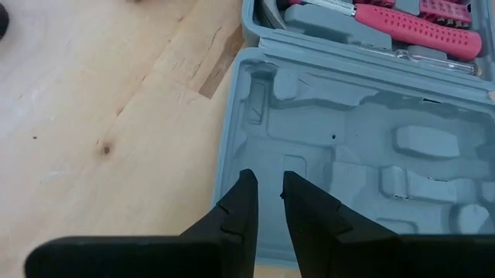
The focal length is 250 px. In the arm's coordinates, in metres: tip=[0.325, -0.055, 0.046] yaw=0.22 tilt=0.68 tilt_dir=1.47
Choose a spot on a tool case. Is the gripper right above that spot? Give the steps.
Tool case: at (372, 120)
Where the gripper would land: (249, 194)
Error right in the image: about 0.091 m
Error up in the image: about 0.052 m
Image right, in the arm's axes = (cos(yaw), sin(yaw)) = (cos(0.22), sin(0.22)) = (0.976, 0.218)
Image up, in the arm's axes = (-sin(yaw), cos(yaw)) = (-0.218, 0.976)
Move = error right * image right + error up * image up = 0.091 * (0.976, 0.218) + 0.052 * (-0.218, 0.976) = (0.077, 0.071) m
Goal = tip + move = (0.325, -0.055) + (0.077, 0.071) = (0.402, 0.016) m
Distance to move = sqrt(0.077^2 + 0.071^2) = 0.105 m
Lined up (within 0.02 m)? 0.105 >= 0.02, so no
